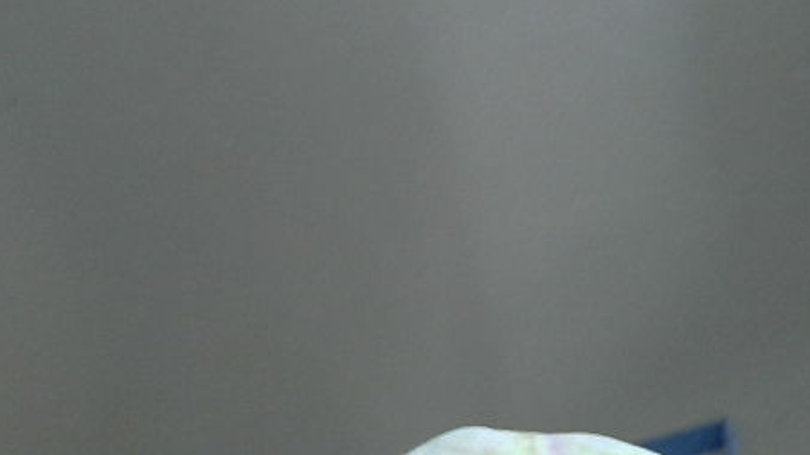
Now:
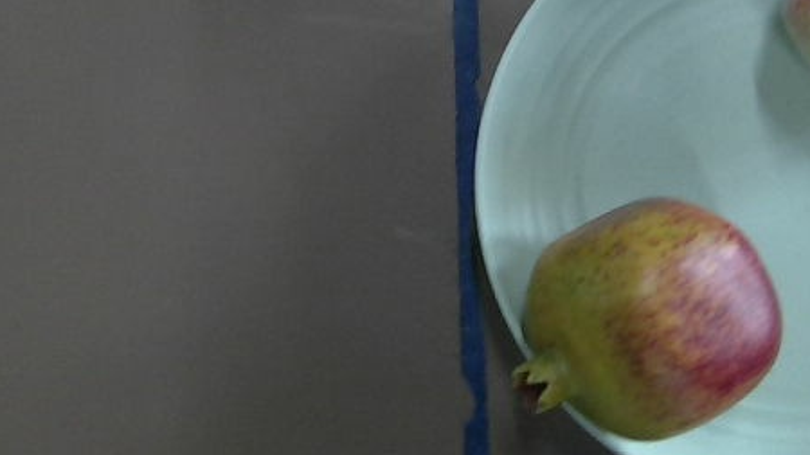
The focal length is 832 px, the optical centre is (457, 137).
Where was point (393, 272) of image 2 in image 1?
[801, 112]
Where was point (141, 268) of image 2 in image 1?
[533, 169]
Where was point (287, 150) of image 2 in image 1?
[656, 14]
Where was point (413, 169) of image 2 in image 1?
[792, 6]
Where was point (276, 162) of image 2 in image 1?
[648, 29]
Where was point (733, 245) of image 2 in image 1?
out of view
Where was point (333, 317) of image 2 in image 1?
[753, 171]
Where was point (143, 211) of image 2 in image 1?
[519, 109]
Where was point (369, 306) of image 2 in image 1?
[787, 152]
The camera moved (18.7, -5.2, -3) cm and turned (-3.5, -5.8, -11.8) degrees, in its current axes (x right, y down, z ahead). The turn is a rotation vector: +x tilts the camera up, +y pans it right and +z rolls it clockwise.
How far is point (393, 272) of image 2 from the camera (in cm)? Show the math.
Same point in image 1: (801, 112)
Lens distortion: small
With the camera's turn undone = (801, 112) rotated by (3.5, 5.8, 11.8) degrees = (907, 142)
Shift in x = 907 − 393 = 514 px
Pixels from centre = 907 − 457 = 450 px
Depth = (focal length × move right − pixels from centre × move ahead) ÷ shift = (832 × 18.7 − 450 × (-3)) ÷ 514 = (15558.4 − (-1350)) ÷ 514 = 16908.4 ÷ 514 = 32.9 cm
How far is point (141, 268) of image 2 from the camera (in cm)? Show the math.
Same point in image 1: (533, 169)
Lens distortion: small
With the camera's turn undone = (533, 169) rotated by (3.5, 5.8, 11.8) degrees = (615, 142)
Shift in x = 615 − 141 = 474 px
Pixels from centre = 615 − 457 = 158 px
Depth = (focal length × move right − pixels from centre × move ahead) ÷ shift = (832 × 18.7 − 158 × (-3)) ÷ 474 = (15558.4 − (-474)) ÷ 474 = 16032.4 ÷ 474 = 33.8 cm
